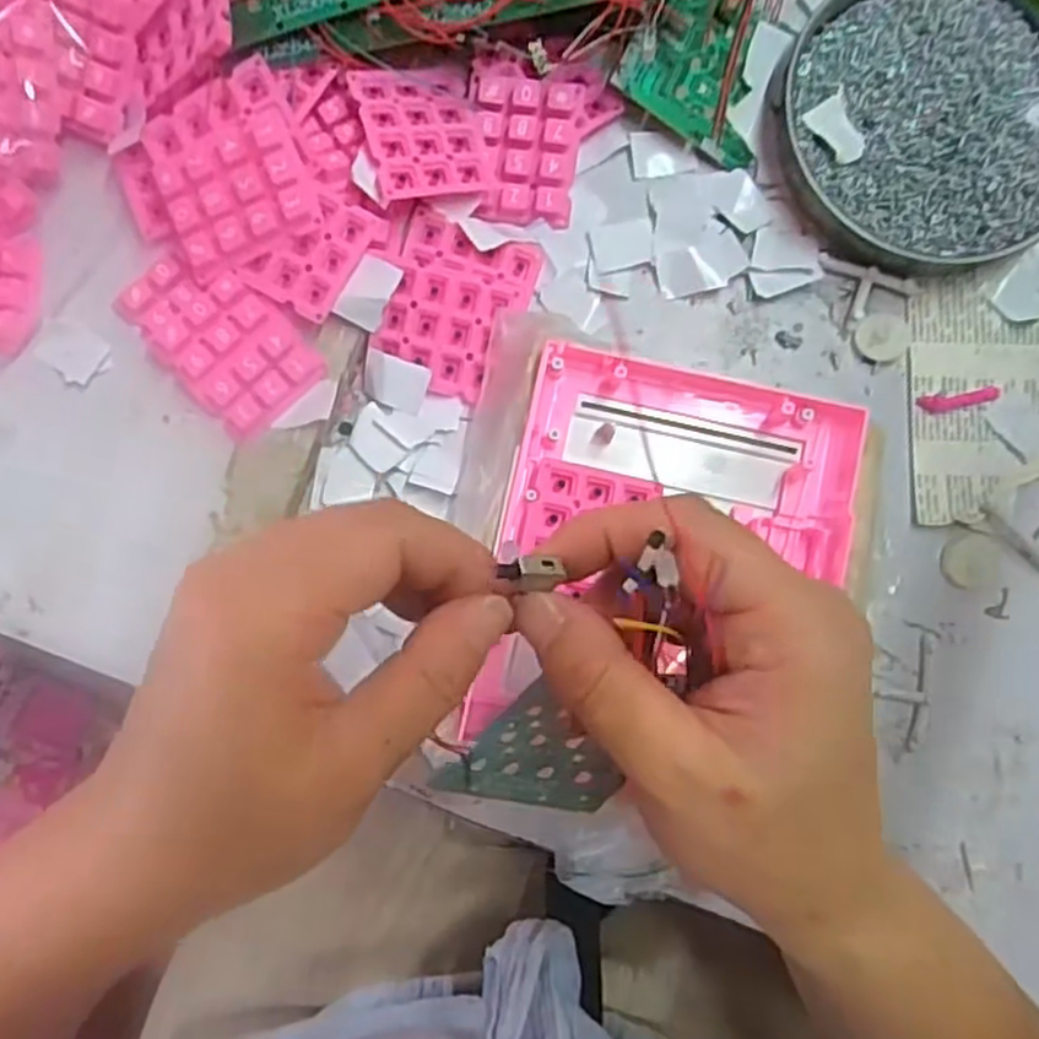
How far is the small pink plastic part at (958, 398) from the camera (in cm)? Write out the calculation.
Opposite edges: (916, 406), (1001, 394)
Actual size ≈ 3.8 cm
Apparent size = √((1001 - 916)² + (406 - 394)²) = 86 px
Focal length ≈ 840 px
Depth = focal length · actual size / apparent size = 840 · 3.8 / 86 = 37.1 cm
